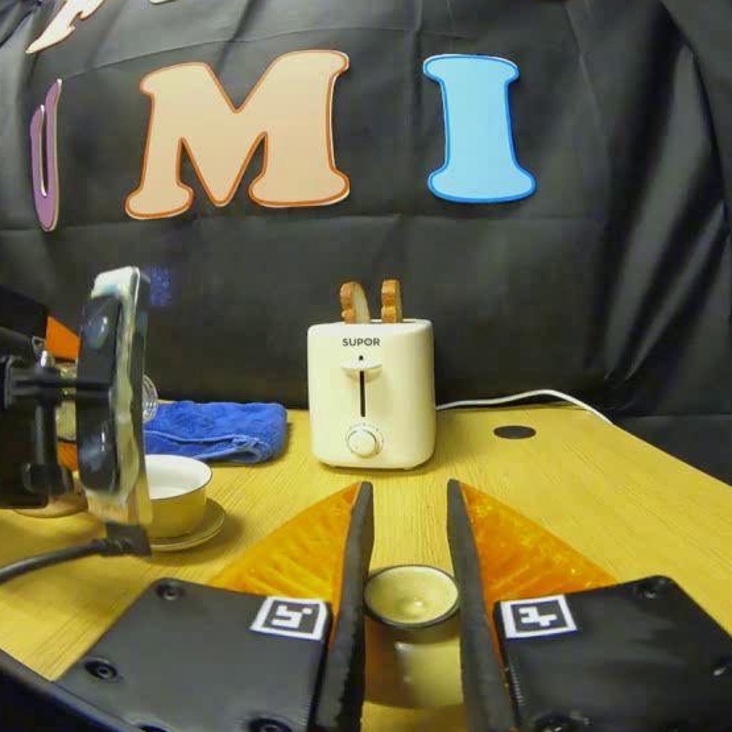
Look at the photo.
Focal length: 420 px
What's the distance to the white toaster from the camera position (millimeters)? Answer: 389 millimetres
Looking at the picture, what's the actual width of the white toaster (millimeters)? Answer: 125 millimetres
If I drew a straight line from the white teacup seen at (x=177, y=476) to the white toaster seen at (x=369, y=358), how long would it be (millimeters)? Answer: 210 millimetres
